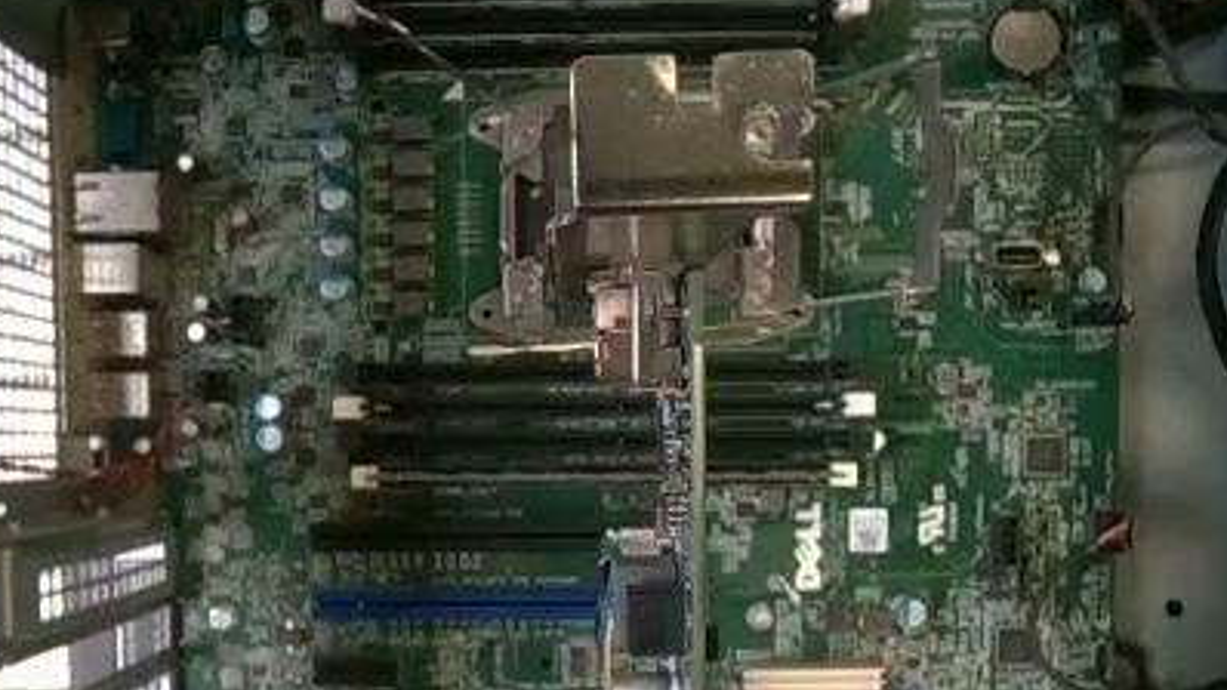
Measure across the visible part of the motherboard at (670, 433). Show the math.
Physical size ≈ 28.4 cm
Endpoints: (167, 448), (1113, 421)
Size in the image = √((1113 - 167)² + (448 - 421)²) = 946 px
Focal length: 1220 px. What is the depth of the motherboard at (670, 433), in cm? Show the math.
Depth = focal length × physical size / size in the image = 1220 × 28.4 / 946 = 36.6 cm
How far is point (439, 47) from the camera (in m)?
0.359
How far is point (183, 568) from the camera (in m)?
0.374
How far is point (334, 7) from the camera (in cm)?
34.2
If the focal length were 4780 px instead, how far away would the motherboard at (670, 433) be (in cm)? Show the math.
Depth = focal length × physical size / size in the image = 4780 × 28.4 / 946 = 143.5 cm
